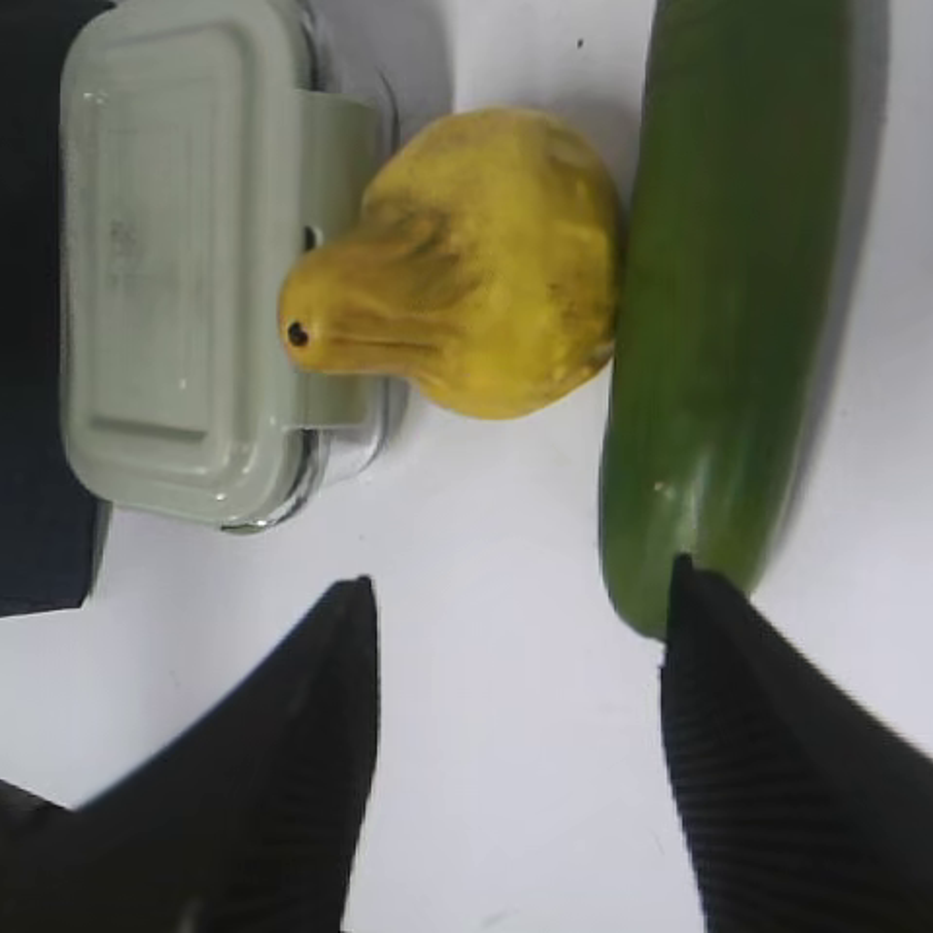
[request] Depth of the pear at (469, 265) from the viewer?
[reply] I'd estimate 20.3 cm.
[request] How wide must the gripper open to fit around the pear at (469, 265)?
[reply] Looks like 6.0 cm.
